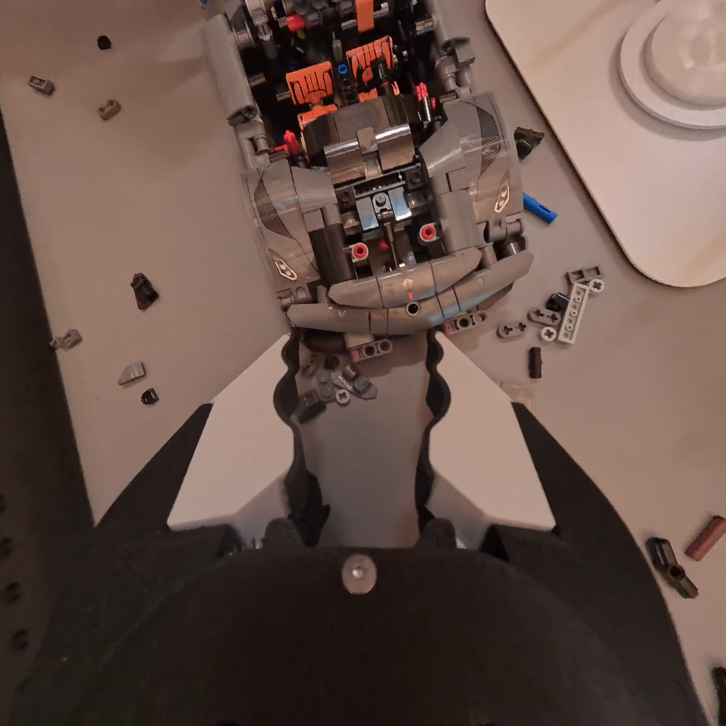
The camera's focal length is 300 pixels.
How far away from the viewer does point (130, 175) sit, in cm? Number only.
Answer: 19.9
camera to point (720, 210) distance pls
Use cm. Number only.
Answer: 16.0
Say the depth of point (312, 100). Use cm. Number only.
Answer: 16.2
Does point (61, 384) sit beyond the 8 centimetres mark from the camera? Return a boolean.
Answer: True
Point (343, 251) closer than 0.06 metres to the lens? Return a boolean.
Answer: False
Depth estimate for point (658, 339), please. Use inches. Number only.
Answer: 6.2
